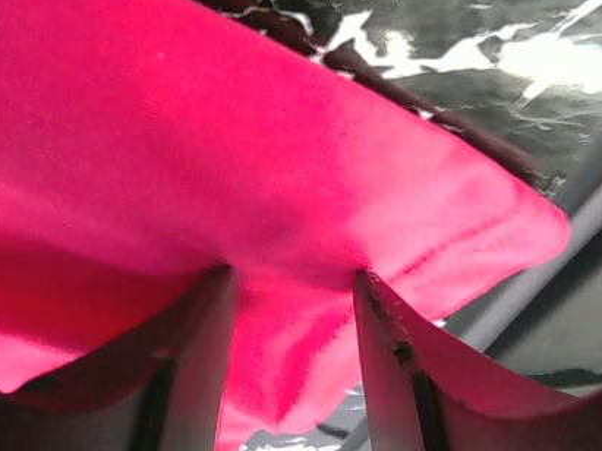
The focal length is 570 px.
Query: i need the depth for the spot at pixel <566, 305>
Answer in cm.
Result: 20.5 cm
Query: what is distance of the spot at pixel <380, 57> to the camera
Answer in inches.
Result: 4.1 in
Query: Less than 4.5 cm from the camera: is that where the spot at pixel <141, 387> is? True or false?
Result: false
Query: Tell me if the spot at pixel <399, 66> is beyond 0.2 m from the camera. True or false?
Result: false
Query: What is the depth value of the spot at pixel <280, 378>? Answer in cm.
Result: 16.9 cm
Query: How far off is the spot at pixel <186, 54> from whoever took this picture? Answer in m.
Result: 0.092 m
